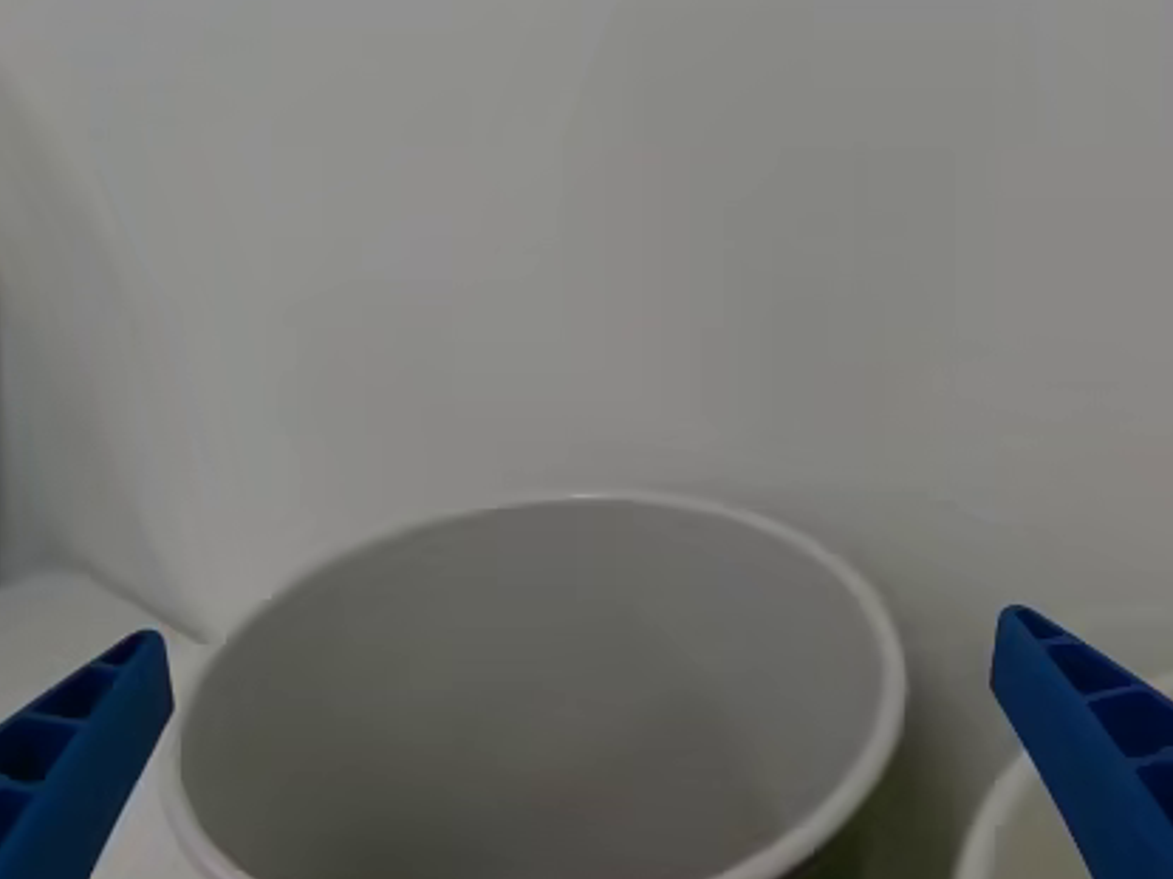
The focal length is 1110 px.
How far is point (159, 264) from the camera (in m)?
0.616
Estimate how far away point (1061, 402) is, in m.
0.315
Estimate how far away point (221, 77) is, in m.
0.532
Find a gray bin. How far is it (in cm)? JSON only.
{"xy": [546, 838], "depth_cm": 42.5}
